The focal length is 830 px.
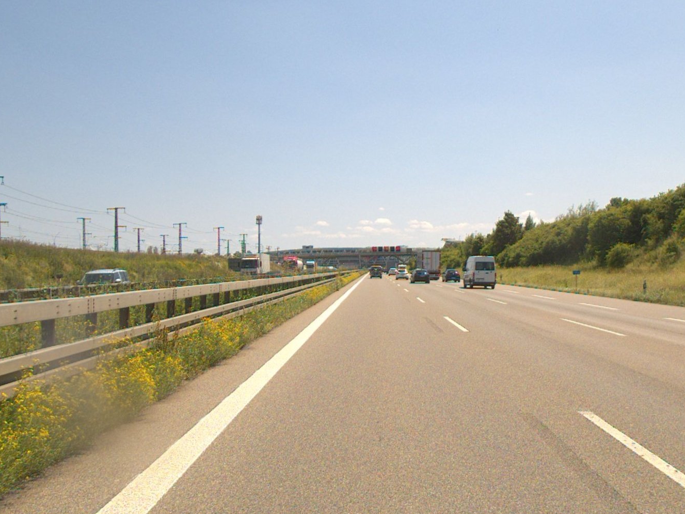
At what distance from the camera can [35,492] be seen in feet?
19.2

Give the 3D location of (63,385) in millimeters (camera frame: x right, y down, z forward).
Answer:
(-2415, 1058, 7382)

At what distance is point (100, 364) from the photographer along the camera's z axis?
8.91m

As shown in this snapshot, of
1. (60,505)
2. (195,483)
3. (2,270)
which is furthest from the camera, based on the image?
(2,270)

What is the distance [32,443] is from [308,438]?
251 cm

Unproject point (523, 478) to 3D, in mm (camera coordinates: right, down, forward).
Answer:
(1339, 1566, 6102)

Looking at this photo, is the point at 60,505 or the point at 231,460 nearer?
the point at 60,505

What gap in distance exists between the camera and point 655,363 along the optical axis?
13.6 metres

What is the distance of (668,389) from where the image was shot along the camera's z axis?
10.6m

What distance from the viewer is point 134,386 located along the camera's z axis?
8.56 m

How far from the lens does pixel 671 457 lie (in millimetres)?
6769

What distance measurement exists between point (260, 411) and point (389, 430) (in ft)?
5.59

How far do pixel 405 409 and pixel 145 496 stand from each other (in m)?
3.98

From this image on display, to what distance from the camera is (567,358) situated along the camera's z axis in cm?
1442

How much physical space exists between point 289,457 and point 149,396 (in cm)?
234

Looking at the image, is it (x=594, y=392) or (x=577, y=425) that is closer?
(x=577, y=425)

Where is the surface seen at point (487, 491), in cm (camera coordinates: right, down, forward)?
(102, 156, 578)

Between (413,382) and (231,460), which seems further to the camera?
(413,382)

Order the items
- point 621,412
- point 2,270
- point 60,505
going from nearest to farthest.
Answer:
point 60,505 < point 621,412 < point 2,270

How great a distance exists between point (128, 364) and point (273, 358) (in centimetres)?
524

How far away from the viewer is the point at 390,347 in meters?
16.2

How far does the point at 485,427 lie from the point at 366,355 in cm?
672

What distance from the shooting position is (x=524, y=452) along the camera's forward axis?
6972mm
